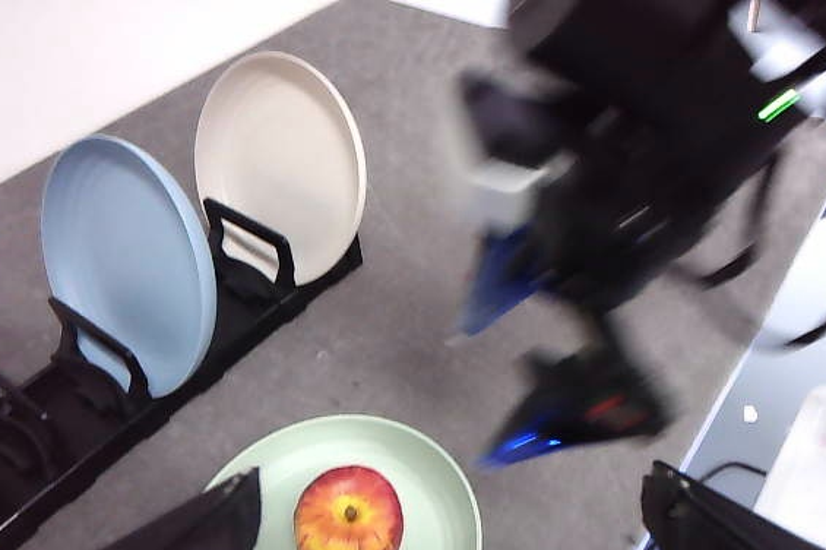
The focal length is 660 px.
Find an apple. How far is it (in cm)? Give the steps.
Position in the image: (348, 512)
Opposite edges: (294, 525), (402, 525)
Size in pixels = 402 - 294 = 108 px
Actual size ~ 6.8 cm
Depth = focal length * actual size / size in pixels = 660 * 6.8 / 108 = 41.6 cm
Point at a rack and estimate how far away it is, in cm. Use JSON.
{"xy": [53, 430], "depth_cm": 51.4}
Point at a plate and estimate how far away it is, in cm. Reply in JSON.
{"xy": [279, 157], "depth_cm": 60.9}
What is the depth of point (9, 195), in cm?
75.2
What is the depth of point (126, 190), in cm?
51.3
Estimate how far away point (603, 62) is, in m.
0.227
